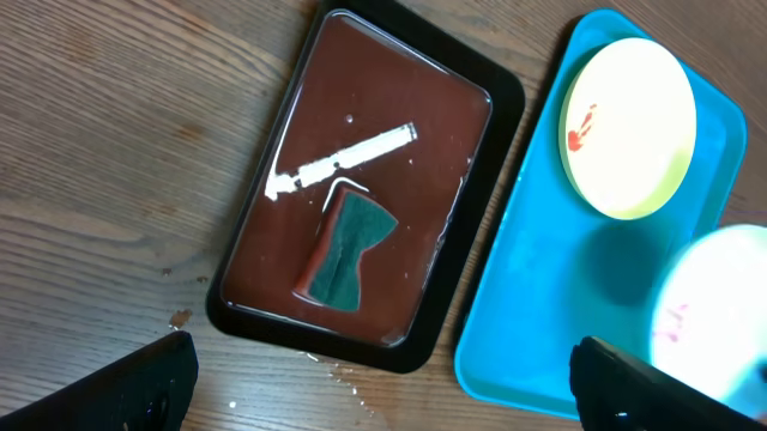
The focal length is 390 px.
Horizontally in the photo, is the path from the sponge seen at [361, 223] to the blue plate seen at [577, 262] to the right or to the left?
right

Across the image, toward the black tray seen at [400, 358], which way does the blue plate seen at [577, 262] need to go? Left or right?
left

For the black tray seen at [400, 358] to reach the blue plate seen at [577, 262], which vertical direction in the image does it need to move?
up

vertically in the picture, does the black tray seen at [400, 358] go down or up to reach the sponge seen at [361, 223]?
up

